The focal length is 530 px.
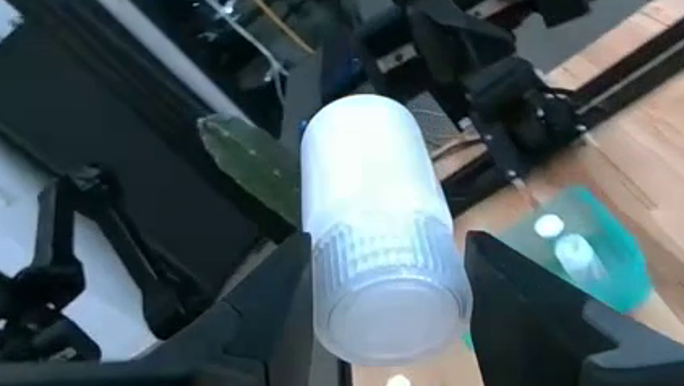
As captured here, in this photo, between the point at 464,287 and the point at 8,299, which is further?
the point at 8,299

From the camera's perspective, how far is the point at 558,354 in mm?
66

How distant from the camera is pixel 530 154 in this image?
70.6 centimetres

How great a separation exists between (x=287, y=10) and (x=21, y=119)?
1.78 metres

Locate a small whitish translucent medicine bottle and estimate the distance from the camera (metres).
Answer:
[376,229], 0.106 metres

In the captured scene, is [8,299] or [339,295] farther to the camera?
[8,299]

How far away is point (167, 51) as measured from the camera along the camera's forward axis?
337.5cm

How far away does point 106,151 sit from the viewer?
9.553 feet

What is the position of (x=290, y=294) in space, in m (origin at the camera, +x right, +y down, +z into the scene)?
(-0.007, 0.015, 0.078)

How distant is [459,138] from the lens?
869 mm

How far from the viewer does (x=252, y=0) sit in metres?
3.52

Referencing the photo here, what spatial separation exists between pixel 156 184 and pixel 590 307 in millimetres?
3153

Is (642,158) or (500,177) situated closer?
(642,158)

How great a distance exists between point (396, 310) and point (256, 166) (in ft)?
1.58

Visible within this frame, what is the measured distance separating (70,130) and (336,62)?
2.13 metres

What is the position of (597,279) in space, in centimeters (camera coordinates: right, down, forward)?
(23.0, 7.8, 47.3)

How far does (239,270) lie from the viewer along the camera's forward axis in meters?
3.22

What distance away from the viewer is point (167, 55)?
336.1cm
